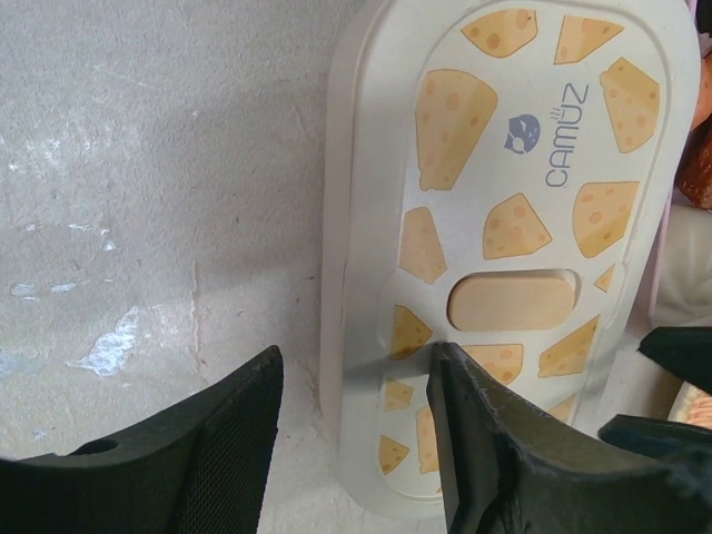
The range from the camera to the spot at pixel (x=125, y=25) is 14 cm.
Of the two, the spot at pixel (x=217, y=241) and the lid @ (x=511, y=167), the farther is the spot at pixel (x=217, y=241).
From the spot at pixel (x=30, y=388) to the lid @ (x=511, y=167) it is 18 cm.
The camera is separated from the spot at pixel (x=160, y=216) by 16 cm.
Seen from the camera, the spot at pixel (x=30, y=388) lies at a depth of 17 cm.
